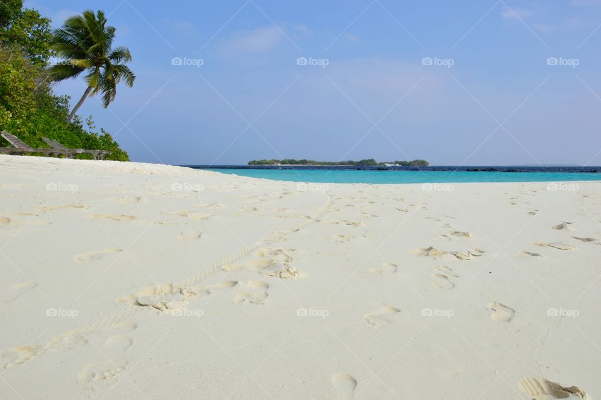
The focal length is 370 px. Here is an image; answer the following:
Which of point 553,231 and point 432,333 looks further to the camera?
point 553,231

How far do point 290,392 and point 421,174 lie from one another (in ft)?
129

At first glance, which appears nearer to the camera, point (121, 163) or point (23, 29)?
point (121, 163)

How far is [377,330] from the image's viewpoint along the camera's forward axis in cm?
209

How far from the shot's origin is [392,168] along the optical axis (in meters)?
69.2

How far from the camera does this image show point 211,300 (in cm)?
237

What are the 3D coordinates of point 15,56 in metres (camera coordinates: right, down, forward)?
(-13.79, -6.93, 17.89)

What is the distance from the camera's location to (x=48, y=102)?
25875mm

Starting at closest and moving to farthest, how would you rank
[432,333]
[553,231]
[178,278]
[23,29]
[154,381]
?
1. [154,381]
2. [432,333]
3. [178,278]
4. [553,231]
5. [23,29]

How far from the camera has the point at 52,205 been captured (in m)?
4.12

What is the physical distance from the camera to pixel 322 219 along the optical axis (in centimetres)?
470

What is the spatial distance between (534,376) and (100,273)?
8.92ft

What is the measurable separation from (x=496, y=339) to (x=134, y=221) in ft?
11.1

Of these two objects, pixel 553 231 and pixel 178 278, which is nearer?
pixel 178 278

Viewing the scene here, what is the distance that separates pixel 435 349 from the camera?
6.30ft

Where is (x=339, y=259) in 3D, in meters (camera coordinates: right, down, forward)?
(0.34, 0.52, 3.23)

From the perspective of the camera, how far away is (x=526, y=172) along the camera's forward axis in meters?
55.3

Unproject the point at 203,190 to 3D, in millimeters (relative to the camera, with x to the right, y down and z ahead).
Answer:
(-1641, -165, 6266)

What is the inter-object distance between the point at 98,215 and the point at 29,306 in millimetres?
1897

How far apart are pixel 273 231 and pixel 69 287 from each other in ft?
6.62

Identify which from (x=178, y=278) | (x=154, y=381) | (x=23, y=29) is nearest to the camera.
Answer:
(x=154, y=381)

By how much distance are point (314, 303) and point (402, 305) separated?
1.87ft

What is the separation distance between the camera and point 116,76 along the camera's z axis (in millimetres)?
23469
